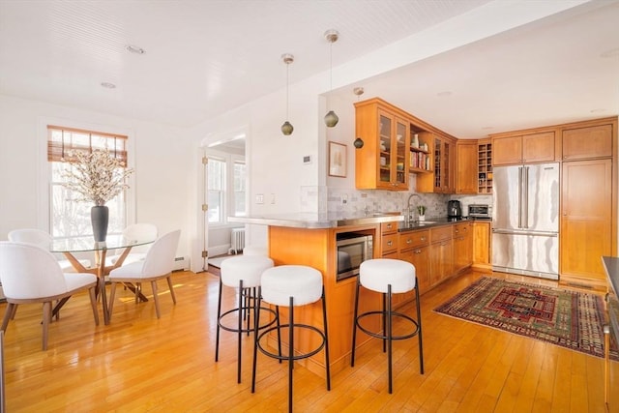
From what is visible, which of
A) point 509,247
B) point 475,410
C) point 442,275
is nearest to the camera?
point 475,410

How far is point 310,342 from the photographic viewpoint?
202 centimetres

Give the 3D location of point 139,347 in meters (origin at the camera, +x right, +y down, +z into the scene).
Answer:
(-1.41, 1.17, 2.32)

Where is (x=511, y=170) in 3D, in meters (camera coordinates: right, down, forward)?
(3.33, -0.59, 4.62)

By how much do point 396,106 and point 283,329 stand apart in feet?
9.32

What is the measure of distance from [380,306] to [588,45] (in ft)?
8.60

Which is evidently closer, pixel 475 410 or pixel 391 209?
pixel 475 410

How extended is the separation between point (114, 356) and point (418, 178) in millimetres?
4487

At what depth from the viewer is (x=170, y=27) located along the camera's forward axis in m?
2.06

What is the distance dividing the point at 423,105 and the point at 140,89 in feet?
11.0

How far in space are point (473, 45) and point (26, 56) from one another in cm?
367

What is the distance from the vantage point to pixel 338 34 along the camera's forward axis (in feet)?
7.01

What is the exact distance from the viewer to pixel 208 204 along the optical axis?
16.9 feet

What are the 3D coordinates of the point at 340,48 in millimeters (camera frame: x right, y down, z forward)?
(264, -1325, 2352)

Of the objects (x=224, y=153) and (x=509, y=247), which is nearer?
(x=509, y=247)

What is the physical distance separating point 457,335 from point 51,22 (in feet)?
13.3

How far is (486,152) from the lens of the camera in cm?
524

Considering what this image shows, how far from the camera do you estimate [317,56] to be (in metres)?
2.47

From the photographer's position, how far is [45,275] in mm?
2293

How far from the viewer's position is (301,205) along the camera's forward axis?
9.87ft

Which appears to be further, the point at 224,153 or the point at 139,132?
the point at 224,153

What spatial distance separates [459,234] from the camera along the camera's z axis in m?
4.48

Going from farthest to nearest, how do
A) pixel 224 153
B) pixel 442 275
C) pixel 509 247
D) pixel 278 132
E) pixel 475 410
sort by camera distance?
pixel 224 153 → pixel 509 247 → pixel 442 275 → pixel 278 132 → pixel 475 410
